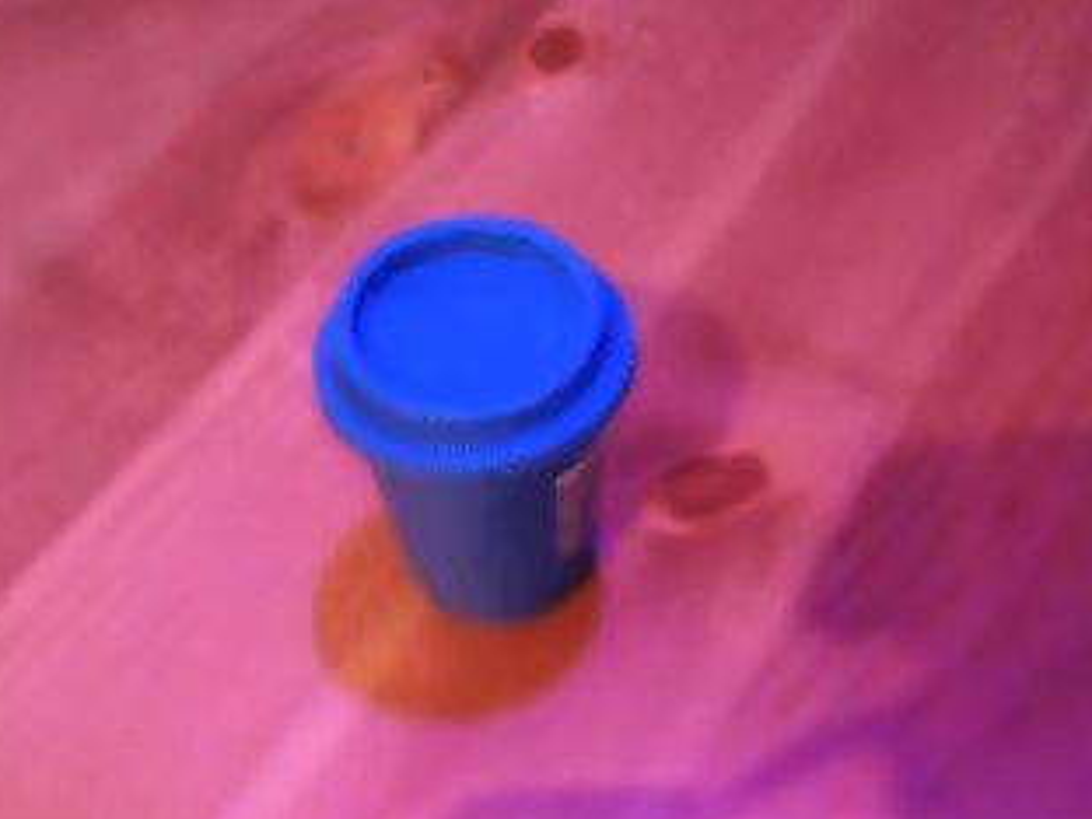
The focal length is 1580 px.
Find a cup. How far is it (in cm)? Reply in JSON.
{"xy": [477, 348], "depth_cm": 17.3}
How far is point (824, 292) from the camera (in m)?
0.233
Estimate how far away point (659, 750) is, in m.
0.188
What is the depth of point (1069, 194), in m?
0.241
